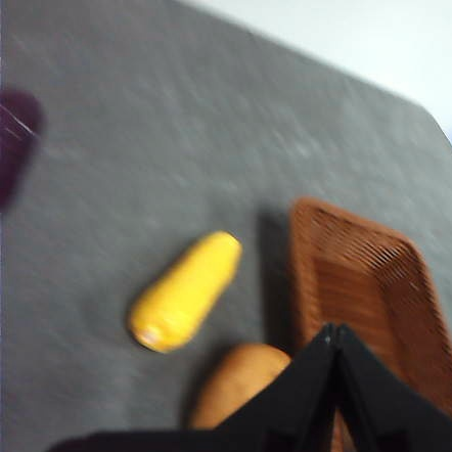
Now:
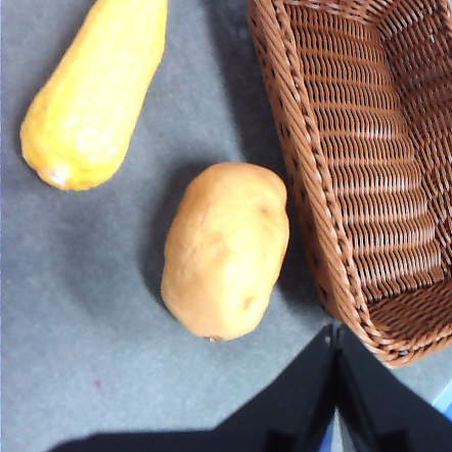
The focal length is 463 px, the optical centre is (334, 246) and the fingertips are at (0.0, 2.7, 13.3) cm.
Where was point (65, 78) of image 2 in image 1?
[167, 280]
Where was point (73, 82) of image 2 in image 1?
[171, 283]
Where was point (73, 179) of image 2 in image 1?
[156, 339]
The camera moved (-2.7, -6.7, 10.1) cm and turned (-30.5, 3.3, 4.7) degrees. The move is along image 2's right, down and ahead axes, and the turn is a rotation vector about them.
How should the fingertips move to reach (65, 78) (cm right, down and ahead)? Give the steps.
Same point in image 1: (167, 280)
Lens distortion: small
Without the rotation = (167, 280) rotated by (30.5, -3.3, -4.7) degrees = (109, 33)
Shift in y = 33 - 78 = -45 px
Pixels from centre = 33 - 246 = -213 px
Depth = (focal length × move down - pixels from centre × move ahead) / shift = (463 × (-6.7) - (-213) × 10.1) / (-45) = (-3102.1 - (-2151.3)) / (-45) = -950.8 / (-45) = 21.1 cm
Right of the camera = (x - centre x) × depth / focal length = (65 - 334) × 21.1 / 463 = -12.3 cm
Down from the camera = (y - centre y) × depth / focal length = (78 - 246) × 21.1 / 463 = -7.7 cm
Offset = (right, down, depth) - fingertips = (-12.3, -7.7, 21.1) - (0.0, 2.7, 13.3) = (-12.3, -10.4, 7.8) cm
Between the fingers? no
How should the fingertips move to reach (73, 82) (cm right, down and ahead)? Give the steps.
Same point in image 1: (171, 283)
Lens distortion: small
Without the rotation = (171, 283) rotated by (30.5, -3.3, -4.7) degrees = (115, 36)
Shift in y = 36 - 82 = -46 px
Pixels from centre = 36 - 246 = -210 px
Depth = (focal length × move down - pixels from centre × move ahead) / shift = (463 × (-6.7) - (-210) × 10.1) / (-46) = (-3102.1 - (-2121)) / (-46) = -981.1 / (-46) = 21.3 cm
Right of the camera = (x - centre x) × depth / focal length = (73 - 334) × 21.3 / 463 = -12.0 cm
Down from the camera = (y - centre y) × depth / focal length = (82 - 246) × 21.3 / 463 = -7.5 cm
Offset = (right, down, depth) - fingertips = (-12.0, -7.5, 21.3) - (0.0, 2.7, 13.3) = (-12.0, -10.2, 8.0) cm
Between the fingers? no
